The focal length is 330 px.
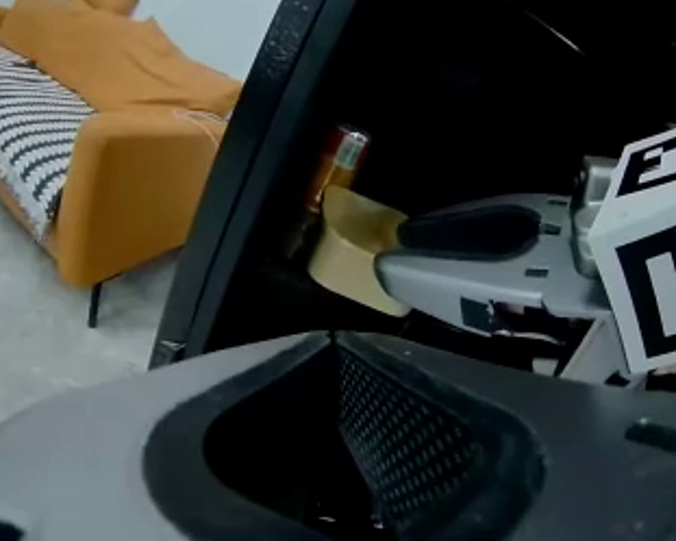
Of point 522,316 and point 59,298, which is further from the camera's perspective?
point 59,298

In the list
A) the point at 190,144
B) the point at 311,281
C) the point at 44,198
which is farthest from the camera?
the point at 190,144

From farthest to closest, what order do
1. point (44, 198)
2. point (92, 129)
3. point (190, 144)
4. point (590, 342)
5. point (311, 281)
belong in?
1. point (190, 144)
2. point (44, 198)
3. point (92, 129)
4. point (311, 281)
5. point (590, 342)

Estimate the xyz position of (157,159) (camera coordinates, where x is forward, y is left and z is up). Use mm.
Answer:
(615, 389, 220)

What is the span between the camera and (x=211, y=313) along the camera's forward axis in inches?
7.91

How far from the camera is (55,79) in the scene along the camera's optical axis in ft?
2.85

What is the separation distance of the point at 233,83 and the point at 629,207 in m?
1.06

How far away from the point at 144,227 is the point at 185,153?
0.21 metres

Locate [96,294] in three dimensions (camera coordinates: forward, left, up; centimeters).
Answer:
(71.5, 58.4, -8.9)

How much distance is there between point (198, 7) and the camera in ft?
2.81

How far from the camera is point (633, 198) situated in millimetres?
94

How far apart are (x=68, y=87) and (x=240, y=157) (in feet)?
4.36

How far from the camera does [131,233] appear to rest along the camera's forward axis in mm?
686

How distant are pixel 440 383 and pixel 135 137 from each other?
2.173 feet

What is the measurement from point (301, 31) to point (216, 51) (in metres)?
1.09

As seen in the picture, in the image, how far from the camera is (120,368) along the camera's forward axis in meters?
0.71

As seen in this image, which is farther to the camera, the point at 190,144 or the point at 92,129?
the point at 190,144

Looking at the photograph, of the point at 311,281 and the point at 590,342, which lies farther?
the point at 311,281

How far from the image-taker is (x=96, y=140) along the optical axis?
464mm

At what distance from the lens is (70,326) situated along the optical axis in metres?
0.70

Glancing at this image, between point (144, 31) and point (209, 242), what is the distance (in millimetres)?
1164

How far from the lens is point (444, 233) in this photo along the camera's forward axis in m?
0.21

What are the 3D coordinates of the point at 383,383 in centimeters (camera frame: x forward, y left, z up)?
(9.3, -1.2, -3.2)
